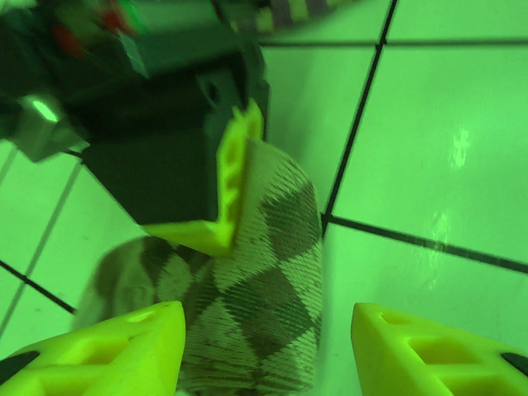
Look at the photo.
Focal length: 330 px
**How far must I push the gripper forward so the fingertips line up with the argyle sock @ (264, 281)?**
About 0.023 meters along the axis.

